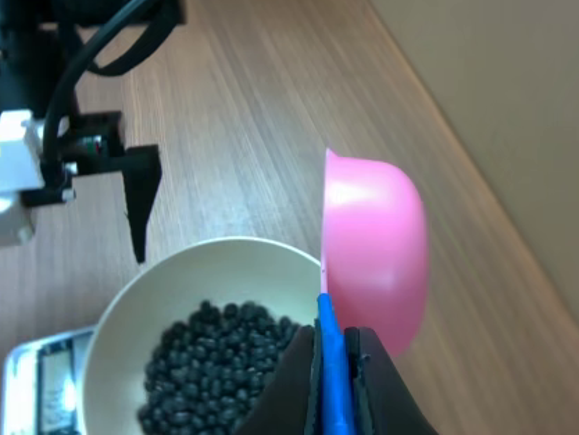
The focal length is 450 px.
| the bowl seen at (233, 268) horizontal side vs hand | left |
| estimated depth of the pink scoop (centimetres) | 13 |
| forward reach from fingertips to the bowl seen at (233, 268) (centimetres) | 20 |
